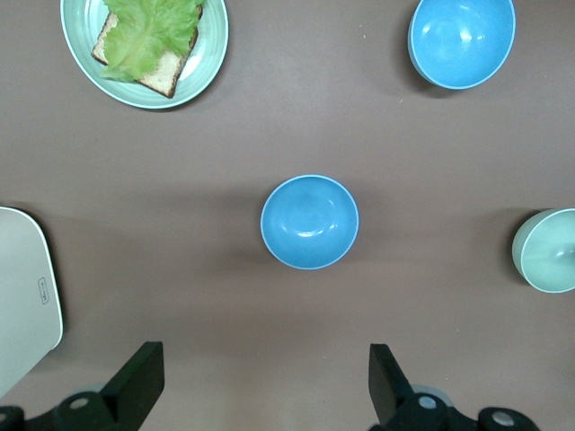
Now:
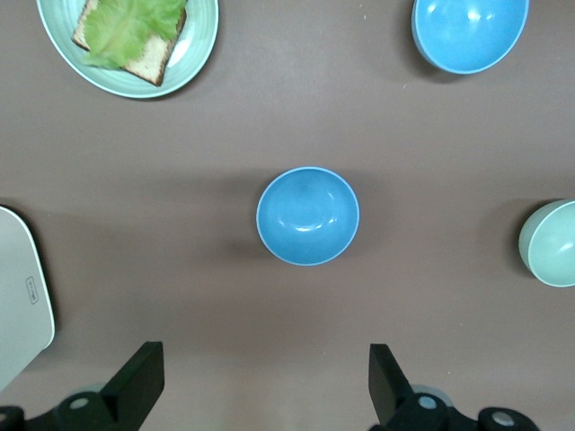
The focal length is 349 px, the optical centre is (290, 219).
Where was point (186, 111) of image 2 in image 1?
[195, 122]
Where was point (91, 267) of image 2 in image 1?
[100, 269]
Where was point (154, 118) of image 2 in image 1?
[165, 127]
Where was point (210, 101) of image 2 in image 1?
[218, 113]
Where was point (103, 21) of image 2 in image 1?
[122, 38]
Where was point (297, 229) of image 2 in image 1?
[300, 234]
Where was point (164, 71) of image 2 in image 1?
[176, 84]
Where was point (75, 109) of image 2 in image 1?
[91, 118]
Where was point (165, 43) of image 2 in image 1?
[178, 58]
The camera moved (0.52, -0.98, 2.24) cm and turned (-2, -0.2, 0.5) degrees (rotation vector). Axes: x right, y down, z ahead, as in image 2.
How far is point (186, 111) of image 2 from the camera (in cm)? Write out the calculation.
Match in image 1: (195, 122)
Lens distortion: small
Without the rotation = (195, 122) rotated by (2, 0.2, -0.5) degrees = (194, 110)
Shift in x = 194 - 186 = 8 px, too small to triangulate
Estimated depth ≈ 45.1 cm
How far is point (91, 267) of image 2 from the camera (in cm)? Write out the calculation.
Match in image 1: (100, 269)
Lens distortion: small
Without the rotation = (100, 269) rotated by (2, 0.2, -0.5) degrees = (103, 258)
Shift in x = 103 - 91 = 12 px
Pixels from centre = 103 - 290 = -187 px
Depth = (focal length * move right - pixels from centre * move ahead) / shift = (349 * 0.52 - (-187) * 2.24) / 12 = (181.48 - (-418.88)) / 12 = 600.36 / 12 = 50.0 cm
